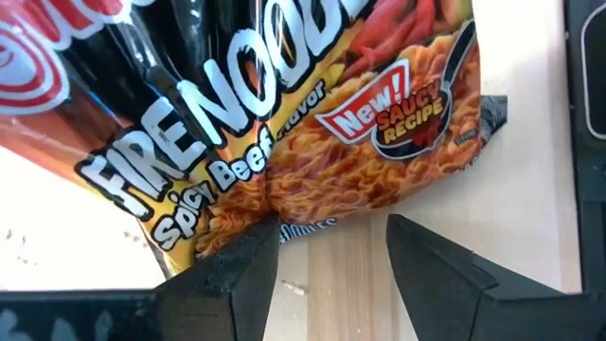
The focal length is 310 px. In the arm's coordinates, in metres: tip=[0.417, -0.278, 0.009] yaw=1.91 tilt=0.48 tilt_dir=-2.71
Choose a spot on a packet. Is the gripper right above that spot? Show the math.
Packet: at (285, 124)
Going straight down, the gripper lands at: (333, 227)
Offset right in the picture: about -0.012 m
Offset up in the picture: about 0.026 m
Picture right, in the arm's axes = (cos(yaw), sin(yaw)) = (cos(1.91), sin(1.91)) = (-0.333, 0.943)
Picture up, in the arm's axes = (-sin(yaw), cos(yaw)) = (-0.943, -0.333)
Move = offset right * picture right + offset up * picture up = -0.012 * (-0.333, 0.943) + 0.026 * (-0.943, -0.333) = (-0.021, -0.020) m
New position = tip + move = (0.417, -0.278) + (-0.021, -0.020) = (0.396, -0.298) m
Length of the move = sqrt((-0.021)^2 + (-0.020)^2) = 0.029 m
Lined up (within 0.02 m)? 0.029 >= 0.02, so no
